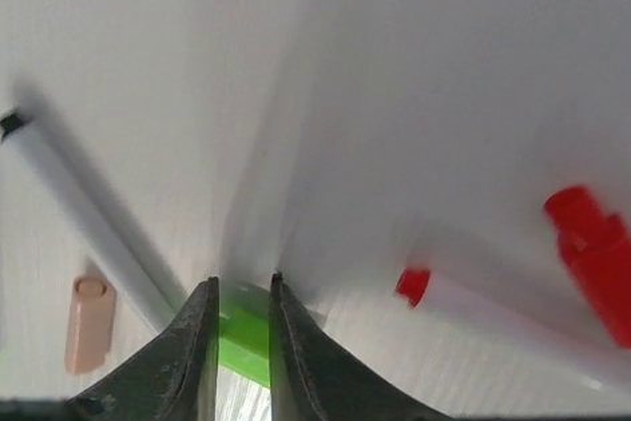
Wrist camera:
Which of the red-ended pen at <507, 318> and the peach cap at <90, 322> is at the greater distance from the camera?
The peach cap.
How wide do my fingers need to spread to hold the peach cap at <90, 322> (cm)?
Approximately 1.3 cm.
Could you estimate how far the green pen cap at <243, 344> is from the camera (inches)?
Approximately 6.0 in.
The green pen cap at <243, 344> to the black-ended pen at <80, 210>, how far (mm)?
Approximately 57 mm.
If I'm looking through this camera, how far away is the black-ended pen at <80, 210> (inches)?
Approximately 6.2 in.
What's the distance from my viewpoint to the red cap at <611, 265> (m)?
Approximately 0.112 m.
